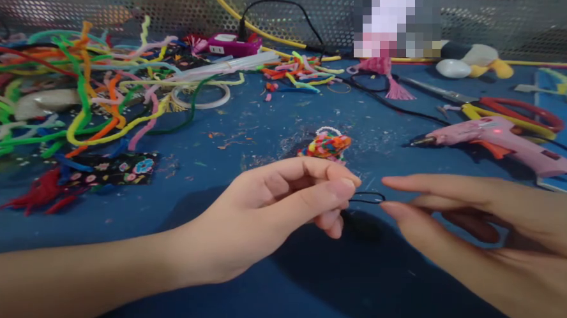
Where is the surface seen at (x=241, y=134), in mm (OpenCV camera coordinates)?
(-55, -43, 256)

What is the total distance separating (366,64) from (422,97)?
0.12 m

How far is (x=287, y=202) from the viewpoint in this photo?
4.57 inches

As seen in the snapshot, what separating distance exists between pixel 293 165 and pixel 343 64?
14.63 inches

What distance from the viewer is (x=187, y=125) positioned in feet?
0.84

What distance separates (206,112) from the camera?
0.28m

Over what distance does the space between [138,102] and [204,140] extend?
140 millimetres

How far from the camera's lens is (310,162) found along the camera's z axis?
14.1cm

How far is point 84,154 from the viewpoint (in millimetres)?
213

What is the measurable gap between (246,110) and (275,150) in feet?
0.34

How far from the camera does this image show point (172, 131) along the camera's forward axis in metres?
0.24

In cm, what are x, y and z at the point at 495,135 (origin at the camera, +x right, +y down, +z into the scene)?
(24.9, -3.8, 25.9)

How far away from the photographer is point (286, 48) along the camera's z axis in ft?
1.38

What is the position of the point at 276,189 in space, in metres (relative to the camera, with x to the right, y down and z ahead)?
(-0.005, 0.028, 0.139)

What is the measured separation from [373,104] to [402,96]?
57 millimetres

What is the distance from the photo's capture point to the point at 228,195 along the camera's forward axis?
0.13m

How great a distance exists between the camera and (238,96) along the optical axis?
307 mm
